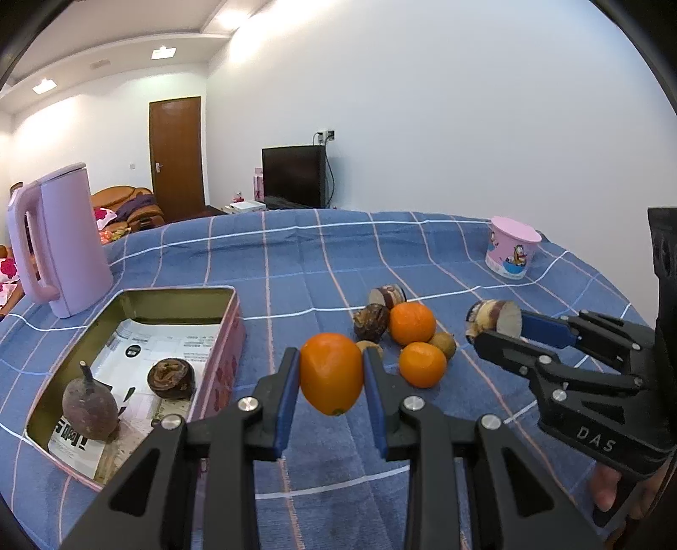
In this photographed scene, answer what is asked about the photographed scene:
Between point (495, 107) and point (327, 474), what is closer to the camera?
point (327, 474)

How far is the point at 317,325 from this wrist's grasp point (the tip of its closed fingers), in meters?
0.129

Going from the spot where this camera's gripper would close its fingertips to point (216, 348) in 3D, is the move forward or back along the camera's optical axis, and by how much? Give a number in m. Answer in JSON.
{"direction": "forward", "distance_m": 0.033}

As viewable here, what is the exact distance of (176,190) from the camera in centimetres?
340.1

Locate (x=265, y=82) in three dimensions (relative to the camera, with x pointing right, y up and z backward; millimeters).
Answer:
(-630, 1967, -1821)

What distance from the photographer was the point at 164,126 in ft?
9.096

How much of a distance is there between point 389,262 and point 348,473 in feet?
1.046

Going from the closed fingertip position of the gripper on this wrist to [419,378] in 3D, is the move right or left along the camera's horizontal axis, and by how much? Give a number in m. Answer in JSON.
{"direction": "right", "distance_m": 0.068}

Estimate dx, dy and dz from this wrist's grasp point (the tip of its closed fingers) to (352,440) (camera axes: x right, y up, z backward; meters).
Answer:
(0.014, -0.065, -0.020)

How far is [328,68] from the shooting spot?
4.218 feet

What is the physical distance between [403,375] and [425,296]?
0.147 metres

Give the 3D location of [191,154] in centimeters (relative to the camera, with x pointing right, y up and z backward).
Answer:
(-225.9, 217.7, -332.4)

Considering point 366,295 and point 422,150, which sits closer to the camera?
point 366,295

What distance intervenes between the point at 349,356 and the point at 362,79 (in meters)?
1.658

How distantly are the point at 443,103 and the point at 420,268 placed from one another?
1060mm

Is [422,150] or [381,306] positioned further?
[422,150]

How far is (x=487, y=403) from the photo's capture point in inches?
6.65

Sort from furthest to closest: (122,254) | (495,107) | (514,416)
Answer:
(495,107) → (122,254) → (514,416)

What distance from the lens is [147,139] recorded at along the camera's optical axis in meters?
2.677

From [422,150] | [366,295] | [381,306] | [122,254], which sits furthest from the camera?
[422,150]

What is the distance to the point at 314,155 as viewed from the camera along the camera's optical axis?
1.485 meters

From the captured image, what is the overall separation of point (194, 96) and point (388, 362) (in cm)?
468.8

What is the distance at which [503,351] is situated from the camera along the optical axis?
0.377ft

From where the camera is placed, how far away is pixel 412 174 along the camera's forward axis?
1197 mm

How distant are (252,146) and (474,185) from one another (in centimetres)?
221.9

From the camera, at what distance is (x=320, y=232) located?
1.318ft

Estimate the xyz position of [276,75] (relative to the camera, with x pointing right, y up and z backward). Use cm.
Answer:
(-48.0, 188.5, -167.0)
